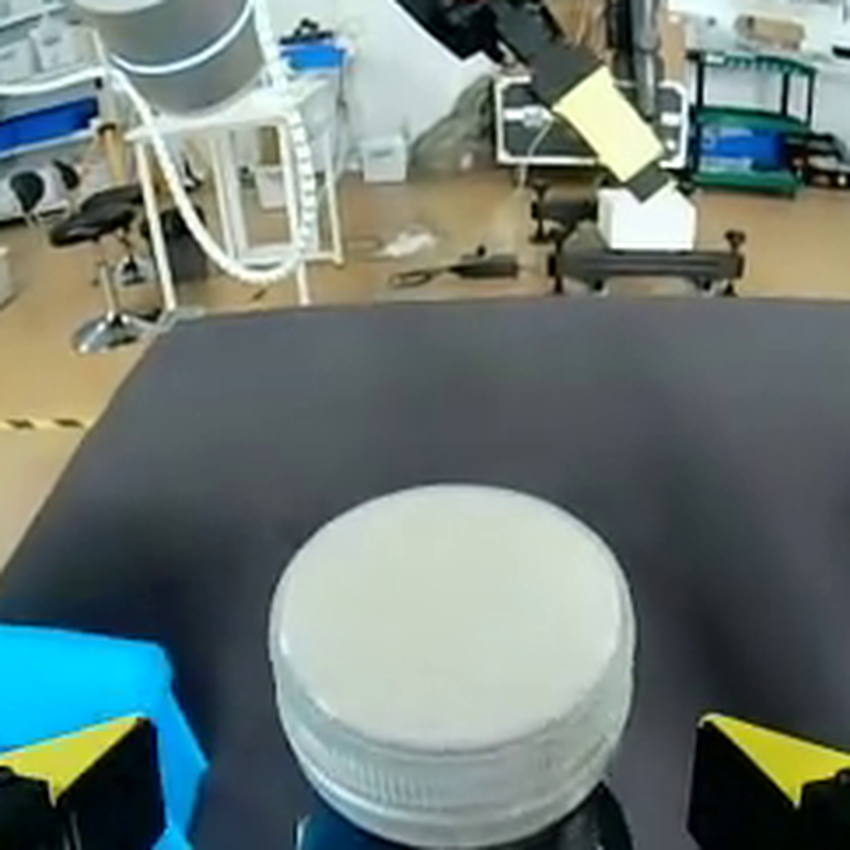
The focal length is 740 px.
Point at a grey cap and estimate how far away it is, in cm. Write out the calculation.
Location: (449, 631)
Edges: (274, 669), (631, 669)
Size in pixels = 631 - 274 = 357 px
Physical size ~ 3.6 cm
Distance from the camera = focal length * physical size / size in pixels = 740 * 3.6 / 357 = 7.5 cm
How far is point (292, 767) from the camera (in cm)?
26.8
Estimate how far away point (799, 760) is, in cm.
9.3
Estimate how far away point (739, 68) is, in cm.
346.1
